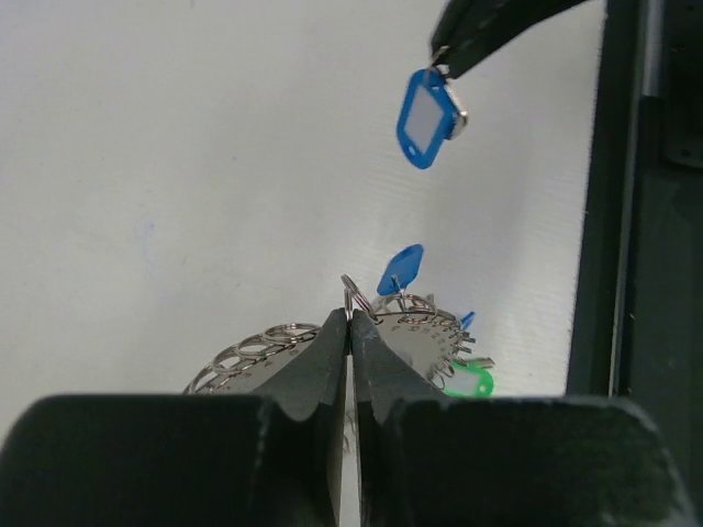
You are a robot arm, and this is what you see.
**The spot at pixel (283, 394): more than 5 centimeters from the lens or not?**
Yep.

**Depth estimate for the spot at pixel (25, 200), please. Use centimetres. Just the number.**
31.4

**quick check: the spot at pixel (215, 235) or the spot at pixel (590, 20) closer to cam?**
spot at pixel (215, 235)

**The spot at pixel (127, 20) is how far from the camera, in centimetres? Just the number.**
36.3

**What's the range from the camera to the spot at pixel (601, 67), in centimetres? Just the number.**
34.7

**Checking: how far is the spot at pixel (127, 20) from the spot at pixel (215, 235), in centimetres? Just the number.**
21.9

